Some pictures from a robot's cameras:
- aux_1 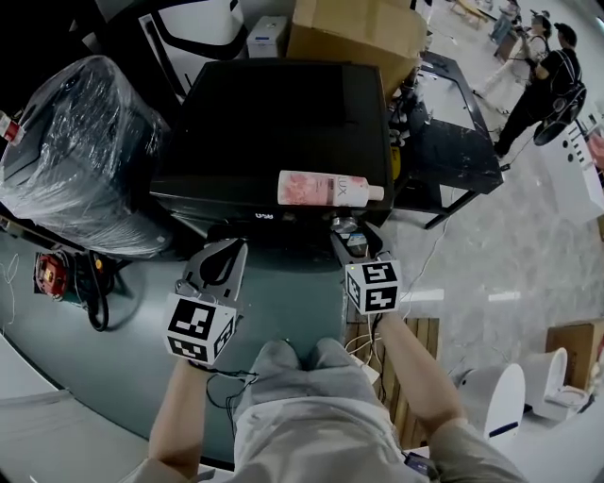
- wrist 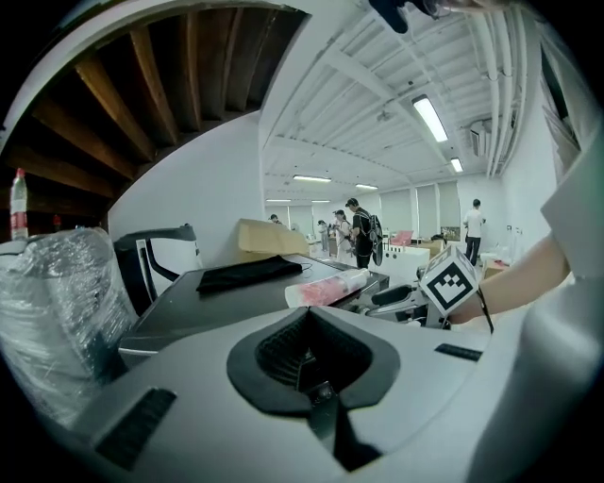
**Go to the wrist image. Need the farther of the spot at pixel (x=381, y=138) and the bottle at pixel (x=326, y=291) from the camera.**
the spot at pixel (x=381, y=138)

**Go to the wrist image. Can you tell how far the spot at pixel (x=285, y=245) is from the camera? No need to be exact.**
approx. 1.1m

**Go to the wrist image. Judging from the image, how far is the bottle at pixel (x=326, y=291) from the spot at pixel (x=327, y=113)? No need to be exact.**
approx. 2.4m

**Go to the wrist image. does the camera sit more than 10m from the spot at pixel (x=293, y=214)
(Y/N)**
N

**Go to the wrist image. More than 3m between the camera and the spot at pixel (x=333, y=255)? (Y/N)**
Y

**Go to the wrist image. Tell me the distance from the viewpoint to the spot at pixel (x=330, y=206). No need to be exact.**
approx. 5.9m

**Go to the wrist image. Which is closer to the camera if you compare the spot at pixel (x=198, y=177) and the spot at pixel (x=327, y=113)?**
the spot at pixel (x=198, y=177)

